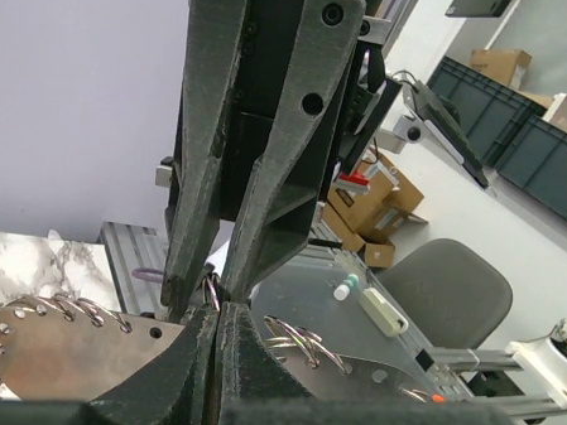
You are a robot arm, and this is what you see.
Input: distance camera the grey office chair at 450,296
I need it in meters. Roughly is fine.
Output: 1.58 m.
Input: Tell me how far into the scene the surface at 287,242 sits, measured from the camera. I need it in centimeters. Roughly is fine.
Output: It's about 21 cm away.
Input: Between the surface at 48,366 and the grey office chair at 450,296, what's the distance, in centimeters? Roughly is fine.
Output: I get 157 cm.
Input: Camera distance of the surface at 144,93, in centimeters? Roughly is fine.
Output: It's 69 cm away.
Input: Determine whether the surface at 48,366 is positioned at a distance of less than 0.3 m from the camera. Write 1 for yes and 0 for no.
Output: 1
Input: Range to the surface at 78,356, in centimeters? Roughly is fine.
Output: Looks like 15 cm.
